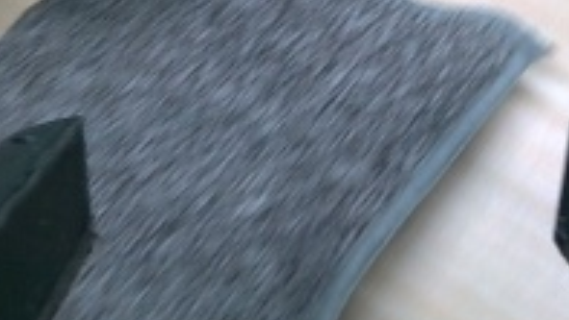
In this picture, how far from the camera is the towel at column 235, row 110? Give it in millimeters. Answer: Approximately 177 millimeters.
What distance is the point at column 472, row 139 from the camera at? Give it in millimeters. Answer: Approximately 168 millimeters.
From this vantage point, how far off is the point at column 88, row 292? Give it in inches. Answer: Approximately 6.1 inches.
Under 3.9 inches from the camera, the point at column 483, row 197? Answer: No.
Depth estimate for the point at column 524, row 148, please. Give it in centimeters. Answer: Approximately 16.6 centimeters.
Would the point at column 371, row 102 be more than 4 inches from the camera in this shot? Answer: Yes.
